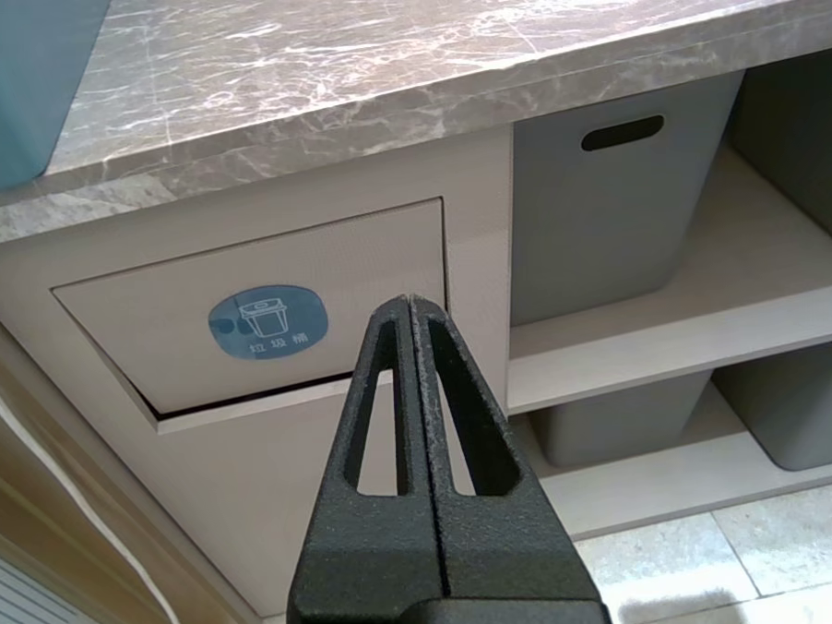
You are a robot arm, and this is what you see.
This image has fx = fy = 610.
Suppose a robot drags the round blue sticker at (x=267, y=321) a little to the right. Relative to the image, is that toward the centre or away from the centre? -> Toward the centre.
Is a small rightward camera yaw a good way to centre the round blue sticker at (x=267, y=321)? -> No.
